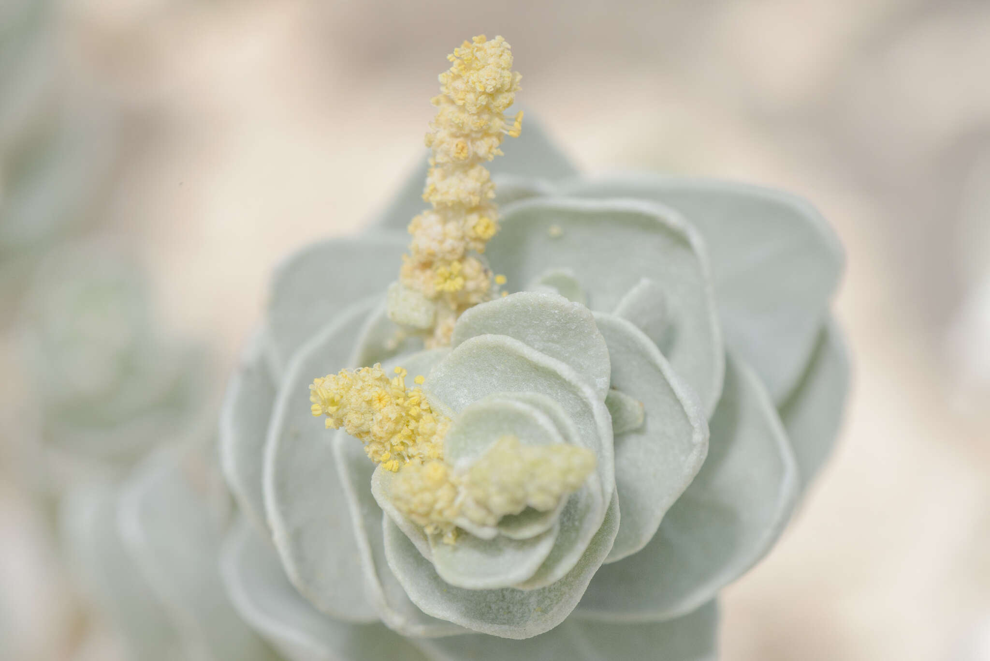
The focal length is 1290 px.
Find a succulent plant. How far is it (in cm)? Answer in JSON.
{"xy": [103, 366], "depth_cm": 12.7}
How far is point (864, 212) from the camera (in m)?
0.176
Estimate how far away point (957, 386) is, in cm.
16.5
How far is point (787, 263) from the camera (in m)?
0.079
